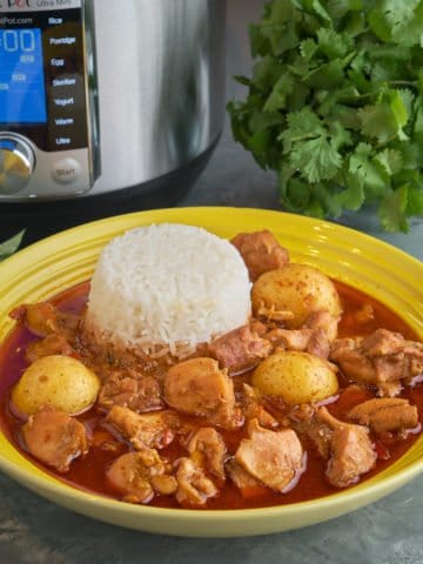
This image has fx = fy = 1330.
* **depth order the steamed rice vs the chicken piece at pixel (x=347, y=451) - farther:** the steamed rice
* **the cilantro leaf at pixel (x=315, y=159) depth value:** 71.6 cm
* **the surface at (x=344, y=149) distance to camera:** 73.0 cm
